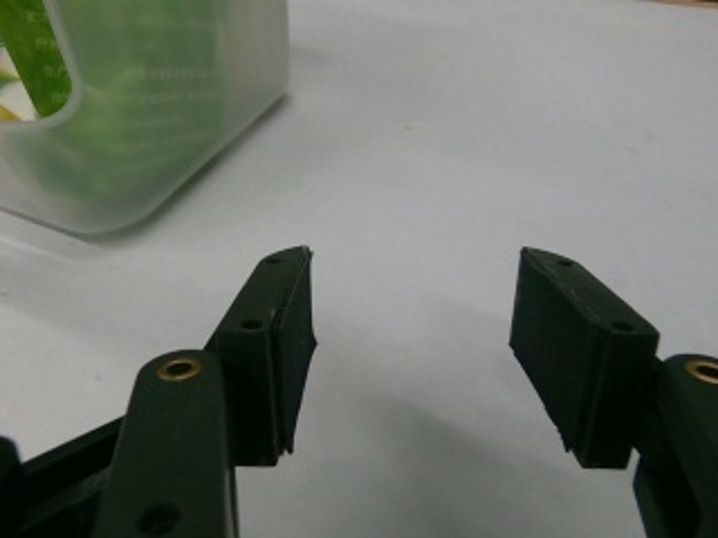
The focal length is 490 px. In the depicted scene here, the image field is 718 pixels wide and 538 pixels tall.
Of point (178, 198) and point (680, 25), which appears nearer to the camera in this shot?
point (178, 198)

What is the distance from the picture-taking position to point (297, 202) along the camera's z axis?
185mm

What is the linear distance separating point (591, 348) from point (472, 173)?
0.433ft

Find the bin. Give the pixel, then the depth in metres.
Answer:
(120, 169), 0.156 metres

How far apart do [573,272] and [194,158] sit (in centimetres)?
14.7

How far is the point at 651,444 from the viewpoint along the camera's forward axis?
2.70 inches

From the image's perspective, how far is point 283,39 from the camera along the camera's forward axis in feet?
0.706

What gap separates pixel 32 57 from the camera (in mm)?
131

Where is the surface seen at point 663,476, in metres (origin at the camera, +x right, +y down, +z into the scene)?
(0.041, 0.028, 0.065)

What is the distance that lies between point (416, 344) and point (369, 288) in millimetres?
25

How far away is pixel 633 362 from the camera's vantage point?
0.071 meters

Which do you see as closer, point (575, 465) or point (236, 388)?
point (236, 388)

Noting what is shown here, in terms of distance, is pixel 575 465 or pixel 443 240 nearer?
pixel 575 465

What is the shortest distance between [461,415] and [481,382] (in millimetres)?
12

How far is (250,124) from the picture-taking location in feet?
0.733

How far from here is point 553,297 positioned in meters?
0.085

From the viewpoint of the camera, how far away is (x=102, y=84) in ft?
0.451

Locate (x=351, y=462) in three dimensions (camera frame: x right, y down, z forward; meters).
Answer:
(-0.002, 0.047, 0.118)
